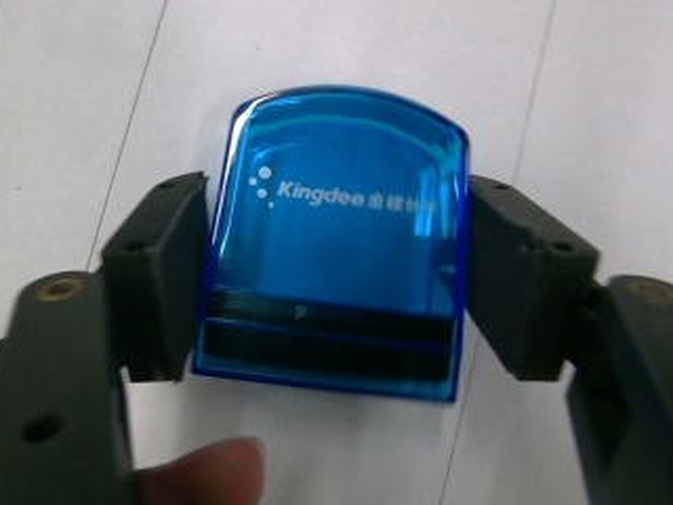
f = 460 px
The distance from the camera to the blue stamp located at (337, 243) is 88 mm.
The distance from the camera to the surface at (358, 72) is 112 mm.
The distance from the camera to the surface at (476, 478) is 107 mm.
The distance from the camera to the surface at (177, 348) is 78 mm.
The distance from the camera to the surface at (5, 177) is 104 mm.
